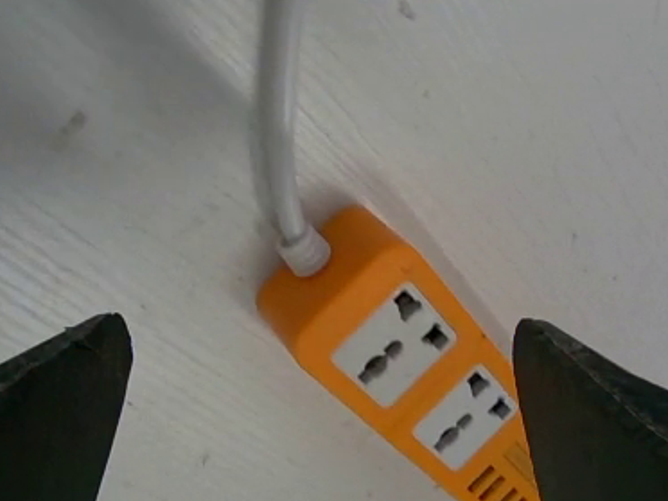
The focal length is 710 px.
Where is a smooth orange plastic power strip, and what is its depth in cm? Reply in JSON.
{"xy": [315, 311], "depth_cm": 20.6}
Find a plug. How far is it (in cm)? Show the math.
Location: (376, 327)
Endpoints: (372, 427), (475, 324)
Size in the image = sqrt((475 - 372)^2 + (427 - 324)^2) = 146 px
Physical size: about 4.8 cm
Depth = focal length * physical size / size in the image = 710 * 4.8 / 146 = 23.3 cm
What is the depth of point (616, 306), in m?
0.31
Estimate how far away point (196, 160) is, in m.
0.20
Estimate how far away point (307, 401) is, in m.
0.26
